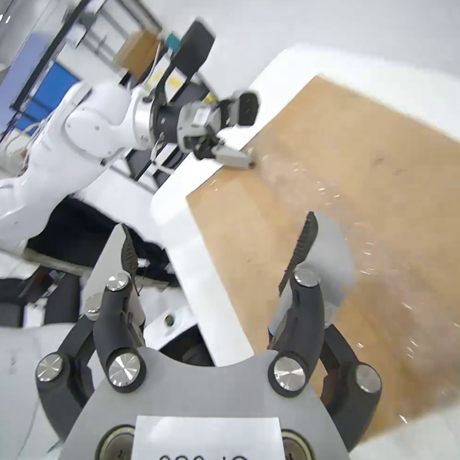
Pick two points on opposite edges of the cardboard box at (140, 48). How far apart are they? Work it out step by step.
True span ≈ 21.8 cm
Opposite edges: (126, 69), (152, 33)
Apparent span = √((152 - 126)² + (69 - 33)²) = 44 px
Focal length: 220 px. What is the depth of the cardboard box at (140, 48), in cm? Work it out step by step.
Depth = focal length · true span / apparent span = 220 · 21.8 / 44 = 109.0 cm
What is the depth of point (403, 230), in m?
0.167
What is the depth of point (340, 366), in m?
0.077
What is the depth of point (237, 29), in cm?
220.8
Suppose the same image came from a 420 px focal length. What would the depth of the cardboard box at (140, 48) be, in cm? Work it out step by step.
Depth = focal length · true span / apparent span = 420 · 21.8 / 44 = 208.1 cm
